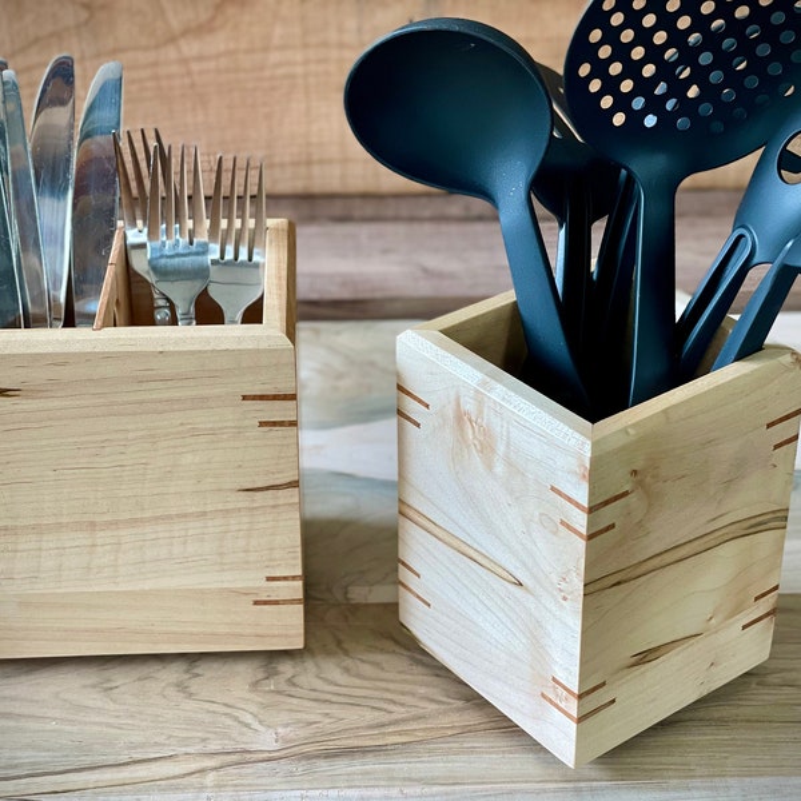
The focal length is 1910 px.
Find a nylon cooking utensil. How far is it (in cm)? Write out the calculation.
Pixel: (470, 150)
Edge pixels: (411, 24), (588, 411)
Span in the image = sqrt((588 - 411)^2 + (411 - 24)^2) = 426 px
Actual span: about 16.9 cm
Depth = focal length * actual span / span in the image = 1910 * 16.9 / 426 = 75.8 cm
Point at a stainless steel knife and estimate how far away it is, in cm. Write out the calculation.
Pixel: (54, 175)
Edge pixels: (54, 327), (56, 58)
Span in the image = sqrt((56 - 54)^2 + (327 - 58)^2) = 269 px
Actual span: about 11.7 cm
Depth = focal length * actual span / span in the image = 1910 * 11.7 / 269 = 83.1 cm
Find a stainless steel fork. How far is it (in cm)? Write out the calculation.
Pixel: (140, 211)
Edge pixels: (130, 131), (156, 325)
Span in the image = sqrt((156 - 130)^2 + (325 - 131)^2) = 196 px
Actual span: about 8.7 cm
Depth = focal length * actual span / span in the image = 1910 * 8.7 / 196 = 84.8 cm
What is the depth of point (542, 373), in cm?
78.5
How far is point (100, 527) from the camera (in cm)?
80.2
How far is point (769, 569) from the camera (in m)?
0.809
